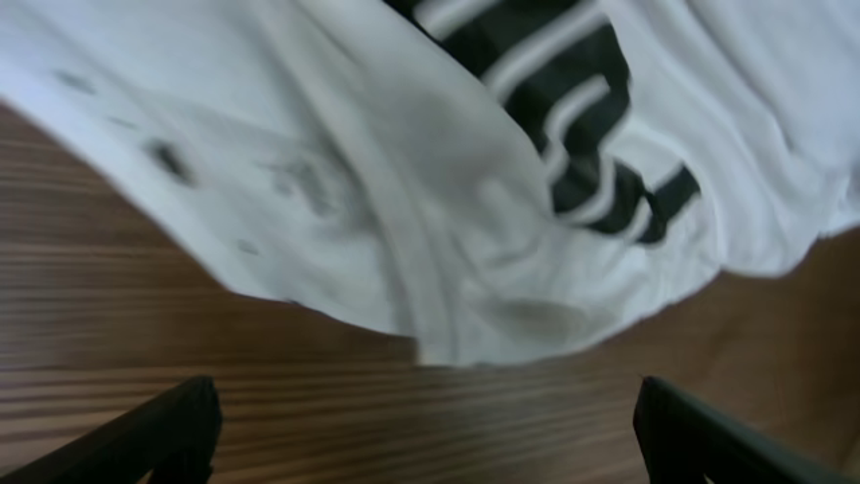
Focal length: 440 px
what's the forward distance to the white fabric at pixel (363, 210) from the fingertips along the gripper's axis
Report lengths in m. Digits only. 0.069
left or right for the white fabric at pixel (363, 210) left
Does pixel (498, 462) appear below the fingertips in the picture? yes
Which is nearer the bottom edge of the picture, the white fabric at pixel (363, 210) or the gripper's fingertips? the gripper's fingertips
